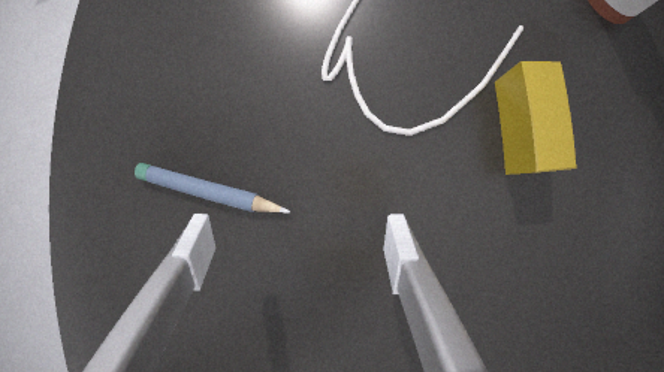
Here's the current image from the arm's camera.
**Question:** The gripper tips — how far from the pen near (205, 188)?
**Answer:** 80 millimetres

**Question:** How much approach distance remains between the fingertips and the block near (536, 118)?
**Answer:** 29 millimetres

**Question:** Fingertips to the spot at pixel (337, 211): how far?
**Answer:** 59 millimetres

